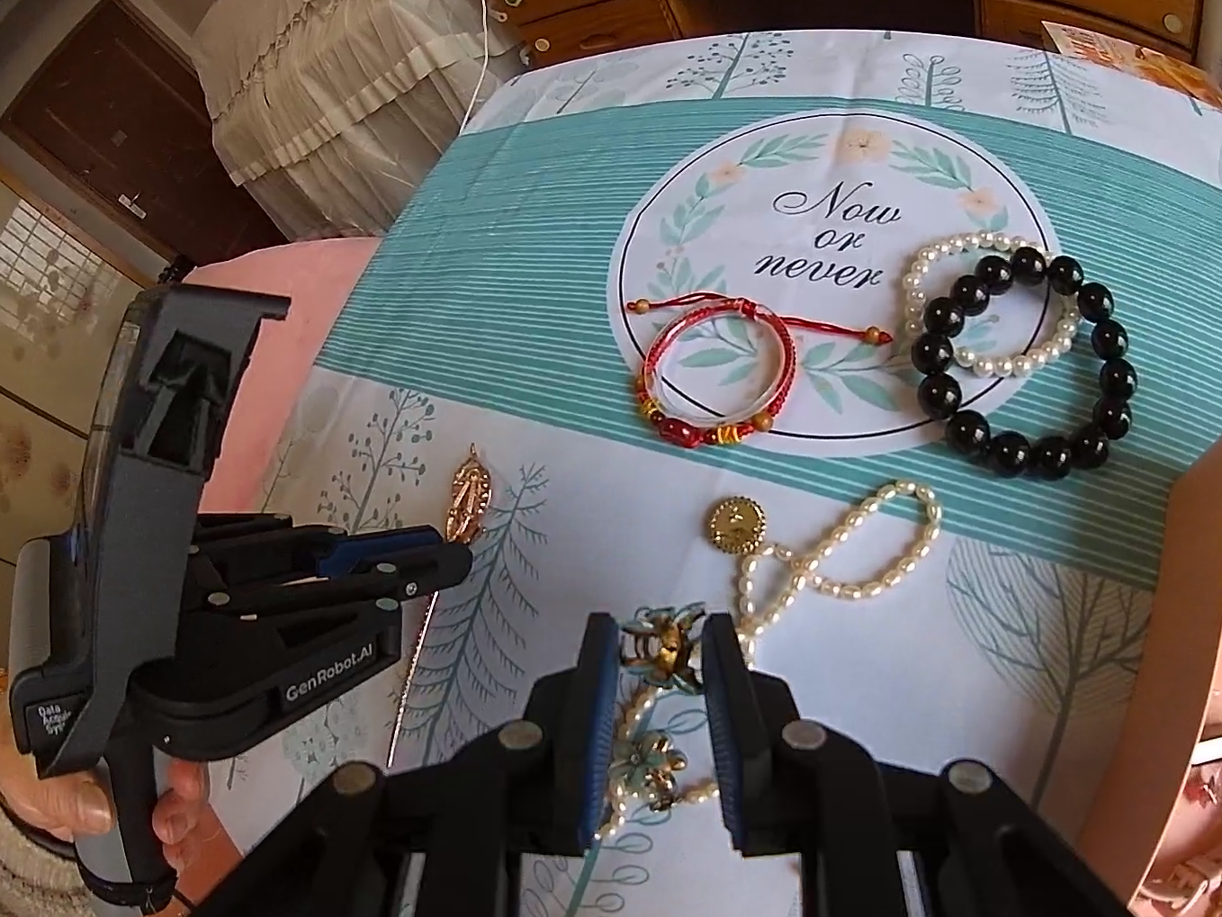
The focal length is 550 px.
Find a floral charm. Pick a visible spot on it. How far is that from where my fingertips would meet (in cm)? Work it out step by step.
Where the fingertips would meet: at (662, 639), depth ≈ 12.9 cm
Floral charm: at (663, 636), depth ≈ 12.7 cm
Ahead = object depth − fingertip depth = 12.7 − 12.9 = -0.2 cm
Right of the fingertips ≈ 0.0 cm
Down from the fingertips ≈ -0.1 cm
Straight-line distance = √(ahead² + right² + down²) = √((-0.2)² + 0.0² + (-0.1)²) = 0.2 cm
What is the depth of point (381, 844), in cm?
5.7
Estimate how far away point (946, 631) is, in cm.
14.8
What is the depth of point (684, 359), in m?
0.216
